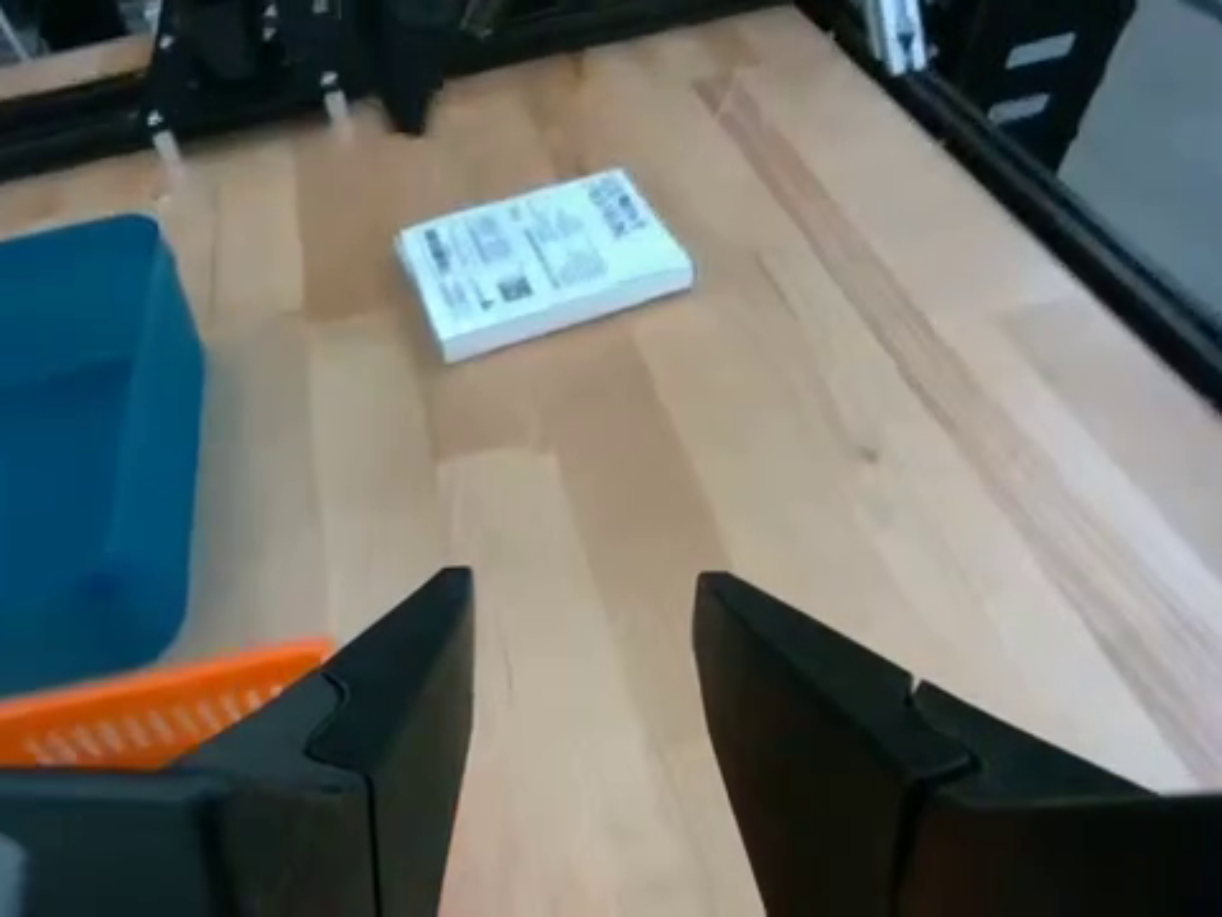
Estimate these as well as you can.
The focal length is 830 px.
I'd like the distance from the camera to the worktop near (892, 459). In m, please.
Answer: Approx. 0.300 m
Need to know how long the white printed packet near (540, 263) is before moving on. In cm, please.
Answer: Approx. 11.6 cm
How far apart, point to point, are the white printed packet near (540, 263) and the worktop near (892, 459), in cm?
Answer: Approx. 16.8 cm
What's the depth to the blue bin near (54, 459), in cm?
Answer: Approx. 35.6 cm
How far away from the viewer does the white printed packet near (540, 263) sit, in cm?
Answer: Approx. 37.1 cm
